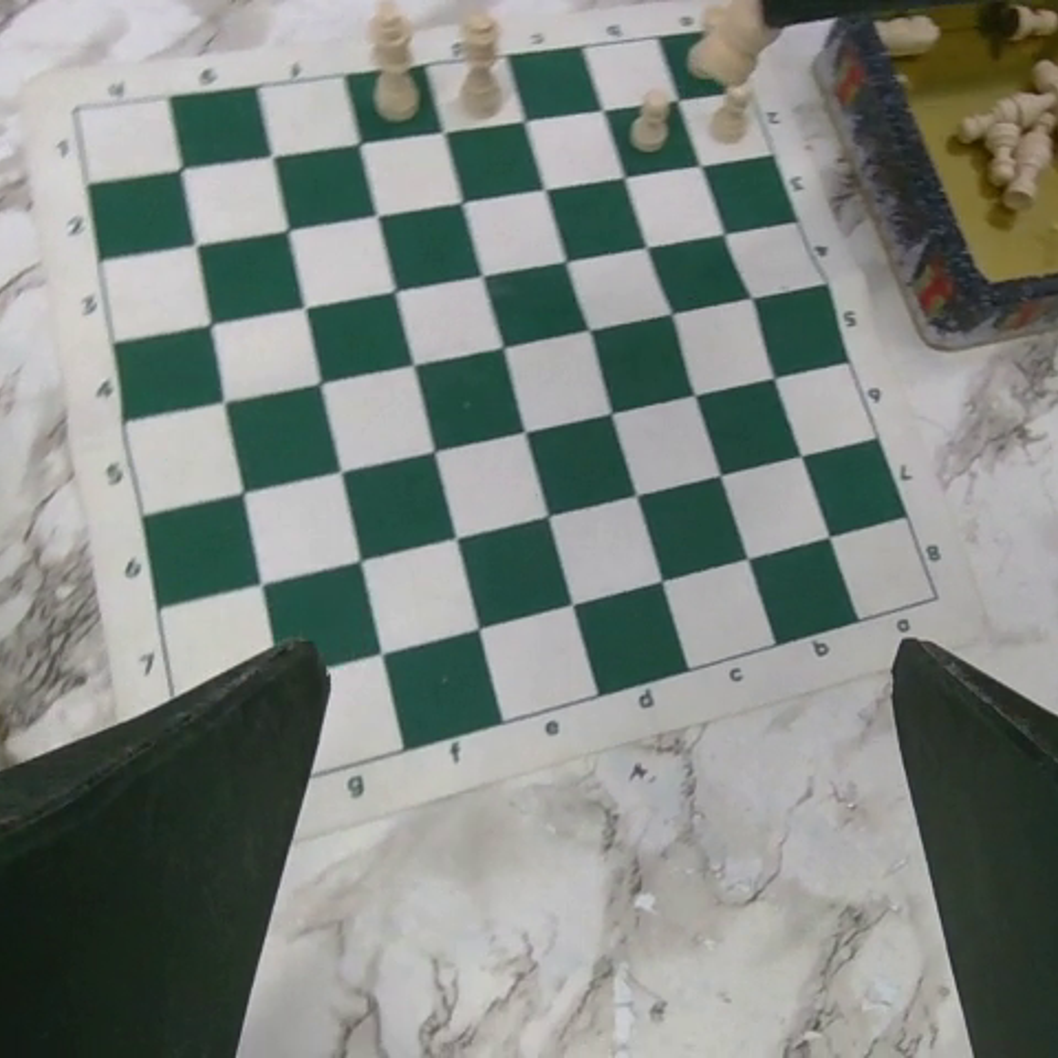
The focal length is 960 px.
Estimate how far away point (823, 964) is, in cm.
35.3
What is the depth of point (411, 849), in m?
0.340
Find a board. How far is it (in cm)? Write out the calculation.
Position in the image: (490, 413)
Opposite edges: (75, 472), (871, 326)
Apparent size = √((871 - 75)² + (472 - 326)²) = 809 px
Physical size ≈ 33.2 cm
Distance = focal length · physical size / apparent size = 960 · 33.2 / 809 = 39.4 cm
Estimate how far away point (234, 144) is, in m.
0.405
